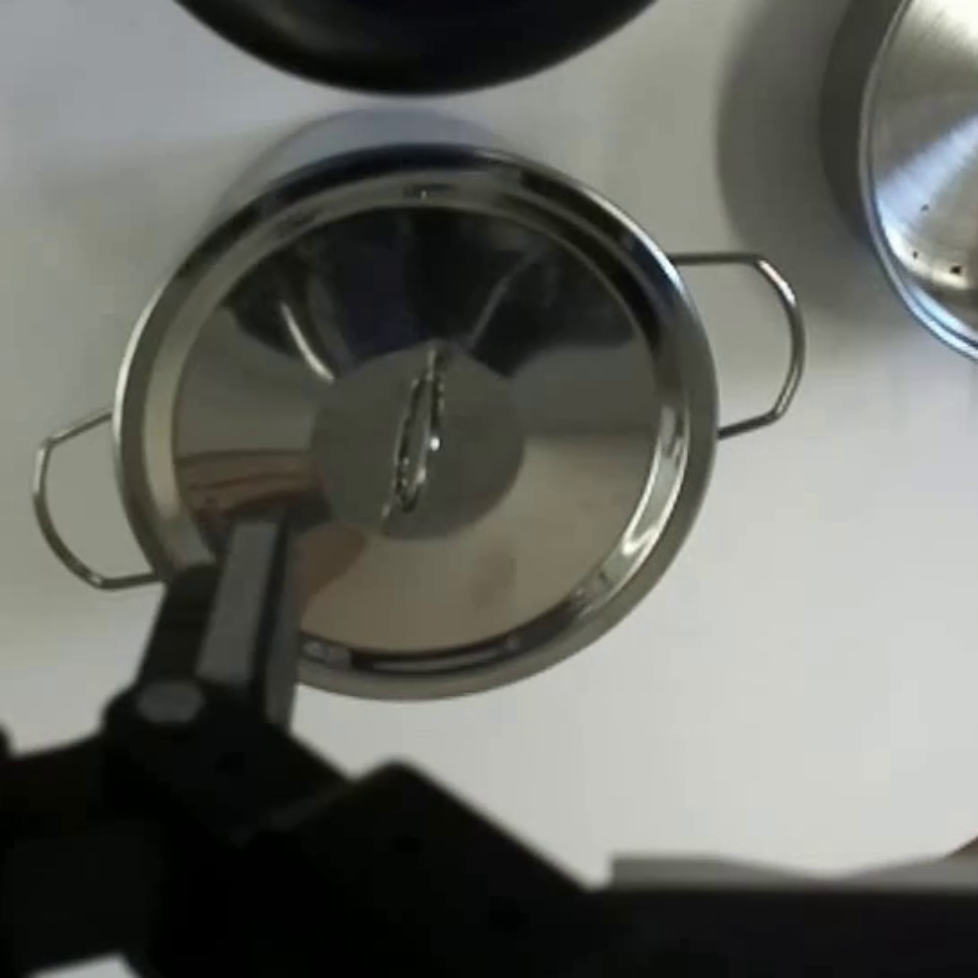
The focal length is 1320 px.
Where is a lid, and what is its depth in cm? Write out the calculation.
Pixel: (422, 365)
Edges: (204, 244), (646, 588)
Size in the image = √((646 - 204)² + (588 - 244)²) = 560 px
True size ≈ 9.4 cm
Depth = focal length · true size / size in the image = 1320 · 9.4 / 560 = 22.2 cm
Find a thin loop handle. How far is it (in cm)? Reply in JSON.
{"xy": [749, 257], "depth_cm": 27.7}
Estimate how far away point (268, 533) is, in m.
0.15
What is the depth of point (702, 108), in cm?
26.7
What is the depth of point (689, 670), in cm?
31.6
